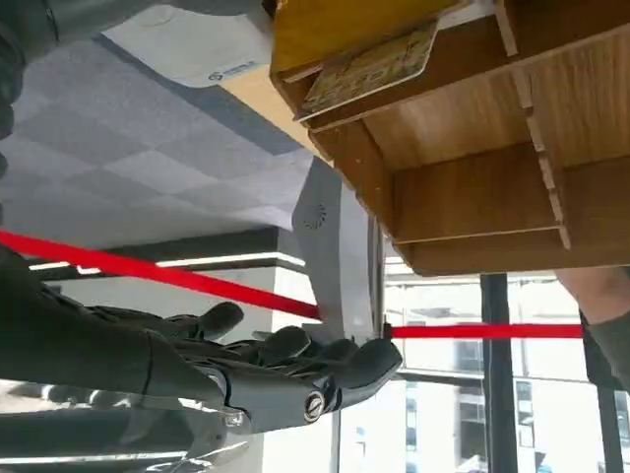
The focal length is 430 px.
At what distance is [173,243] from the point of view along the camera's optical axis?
3.801 metres

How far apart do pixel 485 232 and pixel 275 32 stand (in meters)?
0.161

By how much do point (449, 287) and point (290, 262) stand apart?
1.386 m

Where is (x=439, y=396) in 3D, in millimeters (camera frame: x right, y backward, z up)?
(961, -3346, -1244)

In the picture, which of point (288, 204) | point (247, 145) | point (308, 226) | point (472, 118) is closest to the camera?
point (472, 118)

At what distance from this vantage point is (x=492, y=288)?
3.296m

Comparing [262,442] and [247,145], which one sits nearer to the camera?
[247,145]

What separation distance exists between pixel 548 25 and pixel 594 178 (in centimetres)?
12.1

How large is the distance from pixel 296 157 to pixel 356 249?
90.9 cm

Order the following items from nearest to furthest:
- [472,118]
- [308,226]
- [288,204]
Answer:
[472,118]
[308,226]
[288,204]

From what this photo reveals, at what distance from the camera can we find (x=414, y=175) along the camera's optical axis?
29.1 centimetres

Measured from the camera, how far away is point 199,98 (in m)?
1.719

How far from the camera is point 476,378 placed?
10.663ft

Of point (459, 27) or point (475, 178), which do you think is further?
point (475, 178)

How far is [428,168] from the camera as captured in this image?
0.287 meters

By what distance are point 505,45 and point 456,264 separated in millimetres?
151

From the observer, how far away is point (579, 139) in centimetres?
24.3

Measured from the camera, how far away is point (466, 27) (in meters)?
0.187

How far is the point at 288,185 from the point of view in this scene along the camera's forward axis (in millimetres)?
2565

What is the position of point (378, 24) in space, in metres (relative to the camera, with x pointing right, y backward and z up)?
(0.025, -0.174, 0.086)

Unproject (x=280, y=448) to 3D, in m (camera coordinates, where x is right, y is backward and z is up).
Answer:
(-0.252, -2.999, -1.513)

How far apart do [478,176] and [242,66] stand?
0.522 ft

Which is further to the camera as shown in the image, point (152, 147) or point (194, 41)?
point (152, 147)
